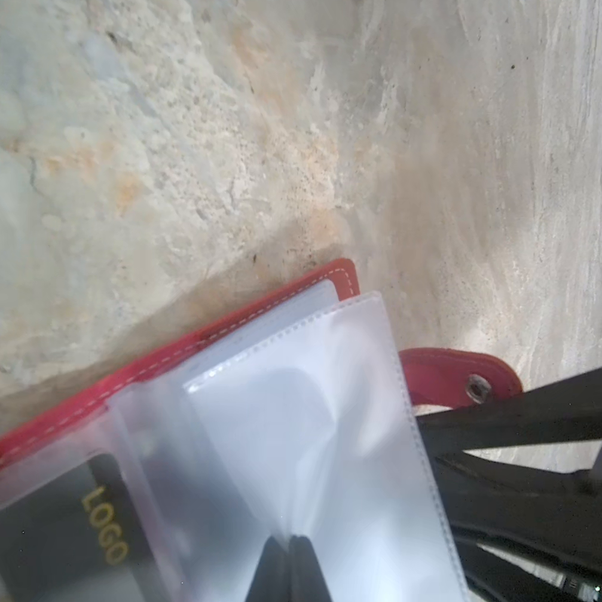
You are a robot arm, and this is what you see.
| the black VIP card at (43, 584) lateral side | left |
| the black VIP card at (43, 584) depth (mm) | 74 |
